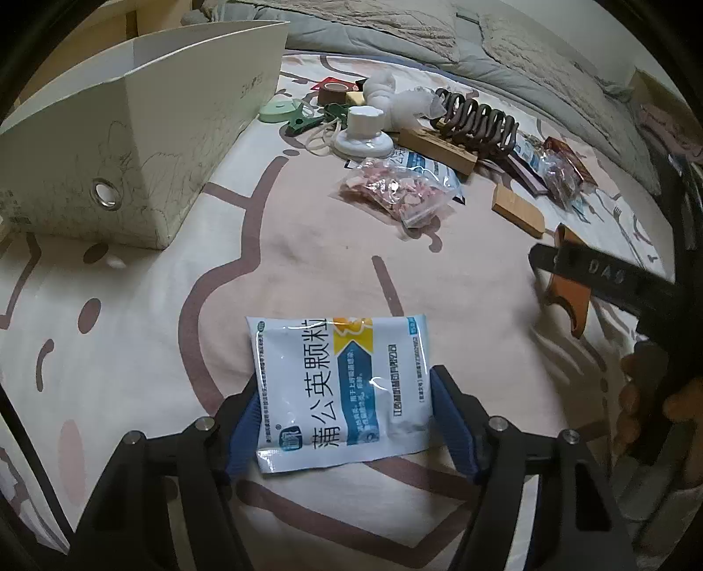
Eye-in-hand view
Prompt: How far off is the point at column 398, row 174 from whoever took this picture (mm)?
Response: Looks like 178 mm.

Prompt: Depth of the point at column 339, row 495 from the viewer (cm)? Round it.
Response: That's 9 cm.

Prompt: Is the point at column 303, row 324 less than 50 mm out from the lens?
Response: Nope

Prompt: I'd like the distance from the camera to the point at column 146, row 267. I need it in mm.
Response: Close to 127 mm.

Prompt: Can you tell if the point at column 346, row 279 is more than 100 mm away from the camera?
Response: Yep

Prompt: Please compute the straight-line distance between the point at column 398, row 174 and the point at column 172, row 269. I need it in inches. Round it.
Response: About 6 in, straight-line.

